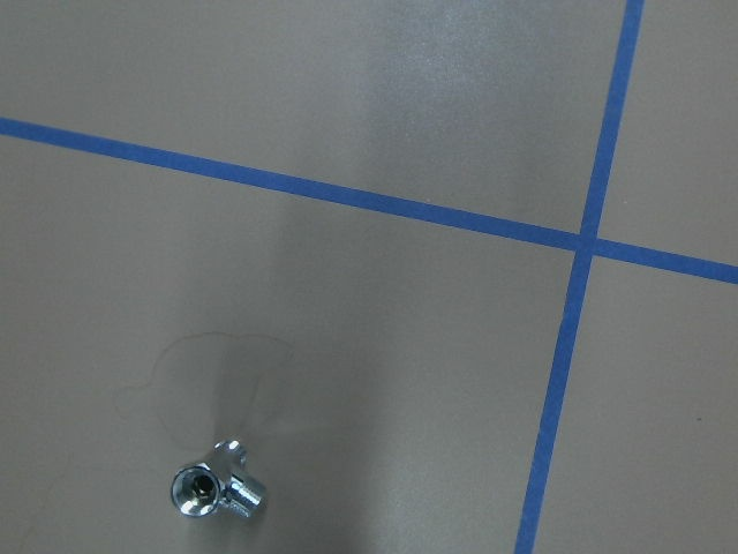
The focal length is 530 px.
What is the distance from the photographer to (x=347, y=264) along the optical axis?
0.32 metres

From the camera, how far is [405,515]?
0.31m

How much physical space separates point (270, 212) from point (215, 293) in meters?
0.06

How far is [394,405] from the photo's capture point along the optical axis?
312 mm

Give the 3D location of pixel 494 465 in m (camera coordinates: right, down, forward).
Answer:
(0.073, 0.111, 0.310)

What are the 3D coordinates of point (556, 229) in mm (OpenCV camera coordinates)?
(110, -27, 312)

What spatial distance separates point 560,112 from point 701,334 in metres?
0.15

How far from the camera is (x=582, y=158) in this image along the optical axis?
313 mm

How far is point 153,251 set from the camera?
1.044 feet

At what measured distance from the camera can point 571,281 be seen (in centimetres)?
31.1

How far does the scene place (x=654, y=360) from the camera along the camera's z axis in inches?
12.16

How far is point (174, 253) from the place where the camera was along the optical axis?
31.8 cm

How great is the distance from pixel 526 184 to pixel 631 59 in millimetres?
97

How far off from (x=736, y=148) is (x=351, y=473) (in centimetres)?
29.6

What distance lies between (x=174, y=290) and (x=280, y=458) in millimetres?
118

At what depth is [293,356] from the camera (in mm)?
315

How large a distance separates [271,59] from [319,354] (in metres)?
0.18

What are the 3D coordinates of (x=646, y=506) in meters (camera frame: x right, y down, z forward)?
(0.160, 0.133, 0.307)
